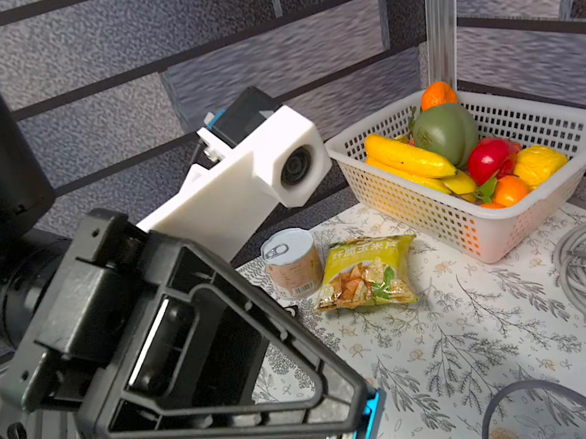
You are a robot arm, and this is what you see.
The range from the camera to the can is 0.522 m.
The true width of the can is 0.072 m.
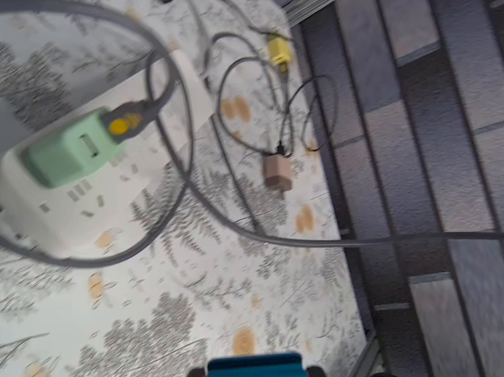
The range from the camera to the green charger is 0.179 m.
